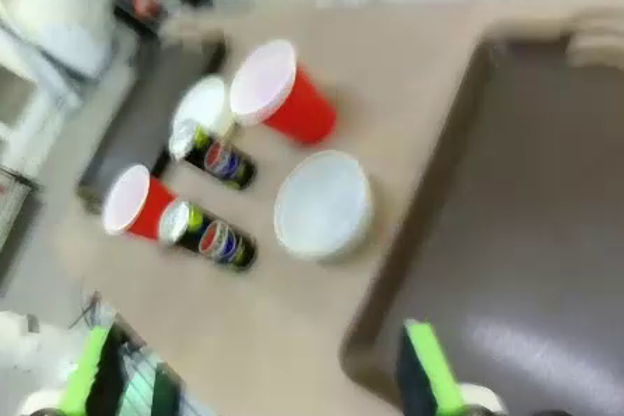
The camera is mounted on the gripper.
Comparing the tray seen at x=543, y=248 with the red plastic cup seen at x=272, y=88, the nearer to the camera is the tray.
The width of the red plastic cup seen at x=272, y=88 is 4 in.
At its longest, the dark can seen at x=188, y=227 measures roughly 5 in.
Side to side, the width of the dark can seen at x=188, y=227 is about 2 in.
distance from the tray seen at x=543, y=248 to the red plastic cup seen at x=272, y=88 is roughly 13 in
